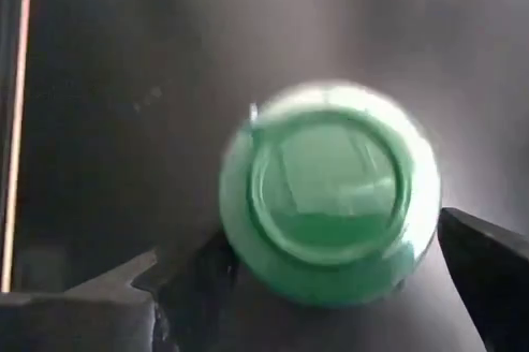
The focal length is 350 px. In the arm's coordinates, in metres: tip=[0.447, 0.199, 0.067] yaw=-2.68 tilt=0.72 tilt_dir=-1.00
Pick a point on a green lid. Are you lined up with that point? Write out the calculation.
Green lid: at (329, 192)
Going straight down, the gripper lands at: (342, 221)
Error right in the image ≈ -0.002 m
Error up in the image ≈ 0.000 m
Image right, in the arm's axes = (cos(yaw), sin(yaw)) = (cos(-2.68), sin(-2.68)) = (-0.895, -0.445)
Image up, in the arm's axes = (-sin(yaw), cos(yaw)) = (0.445, -0.895)
Move = error right · image right + error up · image up = -0.002 · (-0.895, -0.445) + 0.000 · (0.445, -0.895) = (0.002, 0.001) m
Target = tip + move = (0.447, 0.199) + (0.002, 0.001) = (0.449, 0.200) m
Length of the move = √(0.002² + 0.001²) = 0.002 m
Lined up (within 0.02 m)? 0.002 < 0.02, so yes
